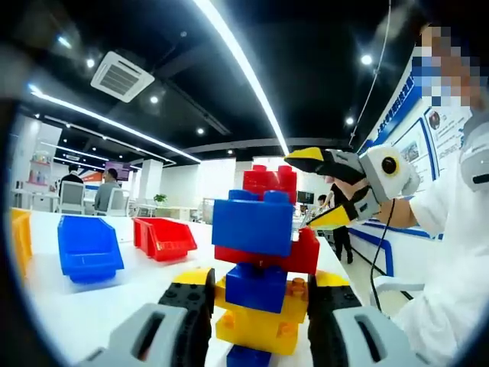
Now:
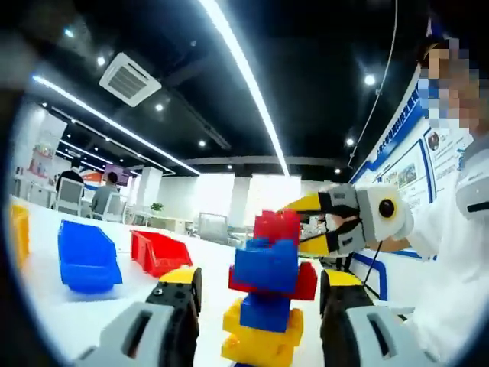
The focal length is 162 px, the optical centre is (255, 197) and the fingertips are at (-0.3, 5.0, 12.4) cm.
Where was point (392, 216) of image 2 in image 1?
[395, 172]
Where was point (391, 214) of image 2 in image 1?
[394, 170]
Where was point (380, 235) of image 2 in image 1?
[389, 191]
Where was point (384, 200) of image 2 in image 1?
[386, 158]
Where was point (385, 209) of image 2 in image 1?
[387, 165]
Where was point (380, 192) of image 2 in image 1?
[381, 151]
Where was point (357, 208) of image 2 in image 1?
[363, 172]
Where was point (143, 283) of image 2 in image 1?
[146, 267]
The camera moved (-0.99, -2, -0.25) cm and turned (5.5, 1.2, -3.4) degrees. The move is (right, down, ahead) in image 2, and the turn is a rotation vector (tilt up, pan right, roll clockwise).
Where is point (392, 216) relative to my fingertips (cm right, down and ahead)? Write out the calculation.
In image 1: (395, 172)
Lens distortion: too large to triangulate
Depth by eye ≈ 14.2 cm
Right of the camera ≈ 16.5 cm
Down from the camera ≈ 2.4 cm
Offset = (right, down, depth) − fingertips = (16.5, 2.4, 14.2) − (-0.3, 5.0, 12.4) = (16.8, -2.6, 1.8) cm
Is that point where the fingertips would close? no
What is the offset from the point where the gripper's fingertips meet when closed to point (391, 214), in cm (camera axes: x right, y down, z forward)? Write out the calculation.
In image 1: (394, 170)
Lens distortion: too large to triangulate
Depth by eye ≈ 14.0 cm
Right of the camera ≈ 16.1 cm
Down from the camera ≈ 2.1 cm
Offset = (right, down, depth) − fingertips = (16.1, 2.1, 14.0) − (-0.3, 5.0, 12.4) = (16.4, -2.9, 1.6) cm
Is that point where the fingertips would close? no
